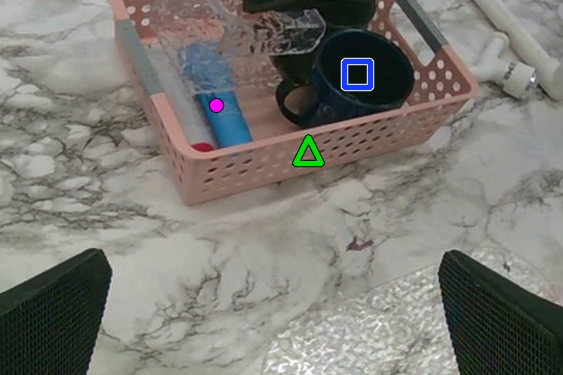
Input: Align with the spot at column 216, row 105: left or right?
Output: Left.
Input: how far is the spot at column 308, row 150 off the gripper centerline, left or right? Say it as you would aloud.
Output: Right: fifteen millimetres.
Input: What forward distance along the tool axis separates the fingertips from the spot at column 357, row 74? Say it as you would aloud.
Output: Three hundred forty-three millimetres.
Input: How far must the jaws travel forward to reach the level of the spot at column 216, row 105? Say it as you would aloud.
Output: Two hundred ninety-three millimetres.
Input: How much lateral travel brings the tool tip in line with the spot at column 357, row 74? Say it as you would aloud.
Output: Right: sixty-four millimetres.
